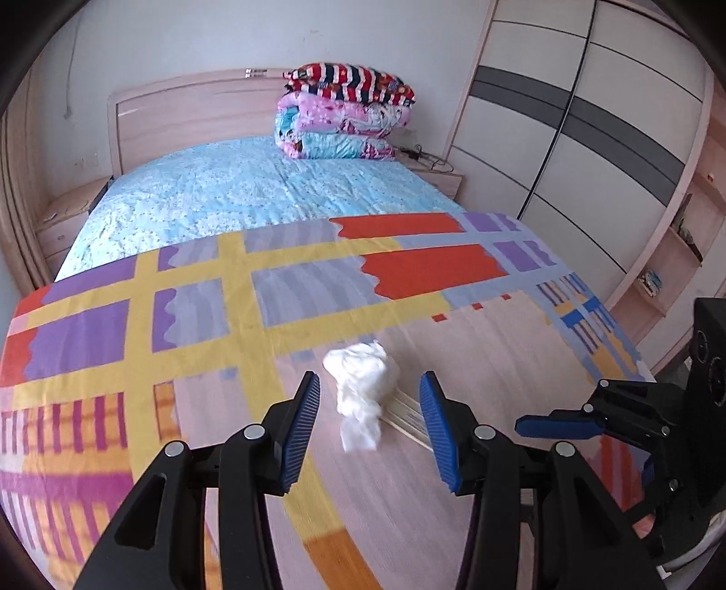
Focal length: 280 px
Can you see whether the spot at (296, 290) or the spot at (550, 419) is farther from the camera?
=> The spot at (296, 290)
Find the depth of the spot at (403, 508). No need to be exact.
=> 0.13 m
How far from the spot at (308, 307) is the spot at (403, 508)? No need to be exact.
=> 0.16 m
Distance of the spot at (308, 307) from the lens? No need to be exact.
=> 0.21 m
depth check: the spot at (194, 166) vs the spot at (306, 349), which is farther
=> The spot at (194, 166)
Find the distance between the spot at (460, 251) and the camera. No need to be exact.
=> 0.32 m
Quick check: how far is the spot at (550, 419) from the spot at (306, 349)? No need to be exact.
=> 0.17 m
